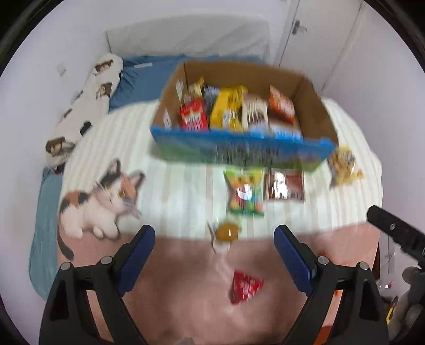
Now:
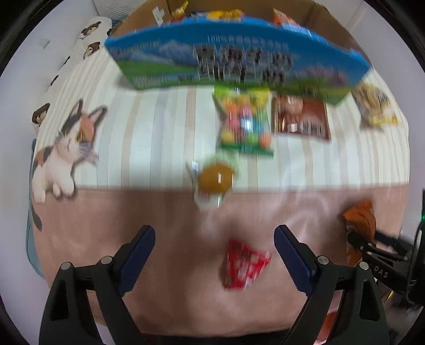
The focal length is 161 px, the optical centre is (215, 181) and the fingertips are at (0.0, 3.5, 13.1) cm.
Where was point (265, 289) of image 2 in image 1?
[261, 303]
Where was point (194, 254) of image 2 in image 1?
[212, 281]
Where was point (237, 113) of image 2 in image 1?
[241, 188]
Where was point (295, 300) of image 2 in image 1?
[284, 312]
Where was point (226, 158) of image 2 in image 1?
[233, 219]
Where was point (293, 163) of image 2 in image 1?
[277, 219]
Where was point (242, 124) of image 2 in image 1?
[244, 196]
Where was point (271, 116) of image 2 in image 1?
[263, 188]
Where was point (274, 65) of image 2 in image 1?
[267, 153]
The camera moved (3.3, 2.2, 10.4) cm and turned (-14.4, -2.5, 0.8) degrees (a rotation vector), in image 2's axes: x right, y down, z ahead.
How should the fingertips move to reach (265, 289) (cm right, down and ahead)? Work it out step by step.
Same point in image 1: (261, 303)
Lens distortion: too large to triangulate
Estimated depth: about 17.9 cm
Right of the camera: about 6.9 cm
Down from the camera: about 14.8 cm
Offset = (right, down, depth) - fingertips = (6.9, 14.8, 17.9) - (0.0, 3.5, 13.1) = (6.9, 11.3, 4.8) cm
Would closing now pinch that exact spot? no
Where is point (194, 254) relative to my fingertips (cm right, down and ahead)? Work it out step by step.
Same point in image 1: (212, 281)
Lens distortion: significant, but it mostly cancels in the depth
With the camera's turn undone = (212, 281) rotated by (14.4, 2.5, -0.8) degrees = (220, 232)
Disparity in x = 220 - 194 = 26 px
Pixels from centre = 220 - 215 = 5 px
Depth = (focal length * move right - pixels from centre * move ahead) / disparity = (161 * 3.3 - 5 * 10.4) / 26 = (531.3 - 52) / 26 = 479.3 / 26 = 18.4 cm
Right of the camera: about -2.6 cm
Down from the camera: about 9.0 cm
Offset = (right, down, depth) - fingertips = (-2.6, 9.0, 18.4) - (0.0, 3.5, 13.1) = (-2.6, 5.5, 5.3) cm
Would closing now pinch that exact spot? no
